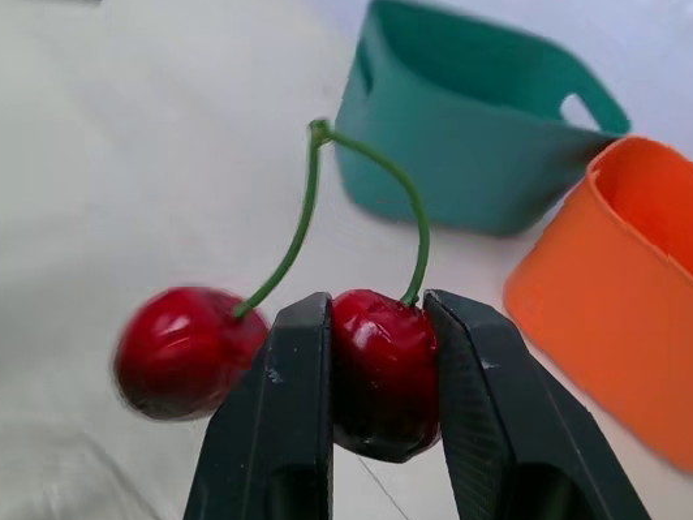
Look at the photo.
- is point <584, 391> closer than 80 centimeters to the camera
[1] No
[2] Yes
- 2
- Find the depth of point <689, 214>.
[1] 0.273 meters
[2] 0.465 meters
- 2
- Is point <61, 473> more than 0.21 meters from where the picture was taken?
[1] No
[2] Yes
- 2
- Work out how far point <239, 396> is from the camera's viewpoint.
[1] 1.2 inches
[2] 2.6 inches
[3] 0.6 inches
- 2
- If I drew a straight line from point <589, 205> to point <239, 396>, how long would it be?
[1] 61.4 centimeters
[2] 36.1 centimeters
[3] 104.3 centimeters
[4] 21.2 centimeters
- 2
